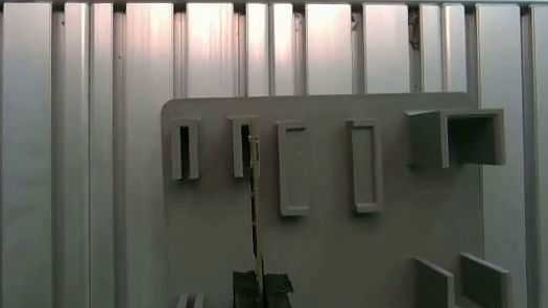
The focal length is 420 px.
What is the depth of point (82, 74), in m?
0.27
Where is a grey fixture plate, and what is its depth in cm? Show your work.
Pixel: (347, 245)
Endpoints: (166, 219), (481, 212)
Size in the image = sqrt((481 - 166)**2 + (219 - 212)**2) = 315 px
Real size ~ 20.8 cm
Depth = focal length * real size / size in the image = 420 * 20.8 / 315 = 27.7 cm
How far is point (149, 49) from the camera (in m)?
0.27
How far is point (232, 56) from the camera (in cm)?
27.7
